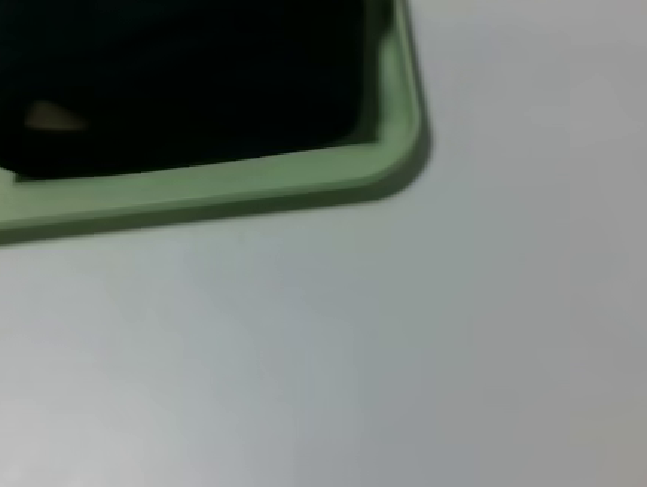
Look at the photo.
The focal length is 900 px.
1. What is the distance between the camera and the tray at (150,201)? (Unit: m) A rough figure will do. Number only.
0.41
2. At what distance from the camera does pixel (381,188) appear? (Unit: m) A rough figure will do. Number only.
0.41
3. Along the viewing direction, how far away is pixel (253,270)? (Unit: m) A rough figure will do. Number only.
0.40
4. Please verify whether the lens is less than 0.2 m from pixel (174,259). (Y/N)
N
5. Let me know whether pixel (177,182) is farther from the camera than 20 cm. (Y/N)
Y
